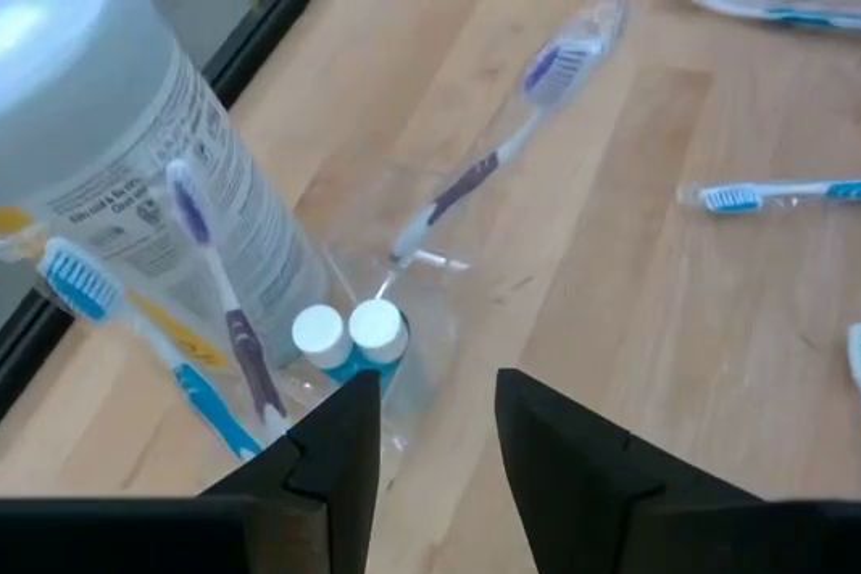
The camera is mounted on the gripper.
Q: Would a person carrying the plastic-wrapped toothbrush at 573,54 over to the white cap at 376,320 have to move it toward the right or the left side of the photo?
A. right B. left
A: B
Q: In the picture, does the path from the plastic-wrapped toothbrush at 573,54 to the white cap at 376,320 go down or up?
A. up B. down
A: B
